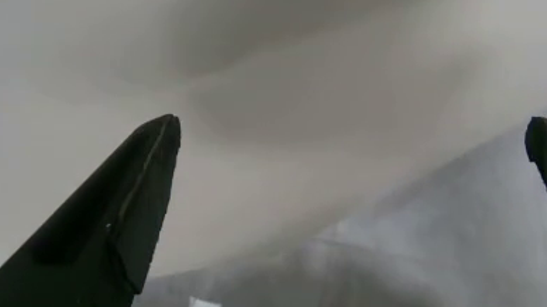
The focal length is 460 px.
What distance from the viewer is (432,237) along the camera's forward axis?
647 millimetres

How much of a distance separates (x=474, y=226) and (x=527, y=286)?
102mm

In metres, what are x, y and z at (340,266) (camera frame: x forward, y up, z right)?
(0.699, -0.172, 0.102)

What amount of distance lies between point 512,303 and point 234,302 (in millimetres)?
421

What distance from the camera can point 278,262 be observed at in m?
0.746

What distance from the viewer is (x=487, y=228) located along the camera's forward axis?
2.020ft

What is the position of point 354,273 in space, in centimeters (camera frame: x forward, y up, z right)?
(68.8, -18.0, 12.2)

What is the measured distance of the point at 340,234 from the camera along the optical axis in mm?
707

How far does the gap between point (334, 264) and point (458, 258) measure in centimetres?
18.3

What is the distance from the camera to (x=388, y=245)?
672mm

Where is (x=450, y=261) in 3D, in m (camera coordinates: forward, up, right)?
(0.632, -0.152, 0.249)

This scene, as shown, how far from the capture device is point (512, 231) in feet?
1.975

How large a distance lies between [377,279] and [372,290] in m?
0.017

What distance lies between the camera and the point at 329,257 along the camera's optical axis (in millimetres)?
709

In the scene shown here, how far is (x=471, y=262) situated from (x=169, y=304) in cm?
50.5

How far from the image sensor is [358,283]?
2.244 ft

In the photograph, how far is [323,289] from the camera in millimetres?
706
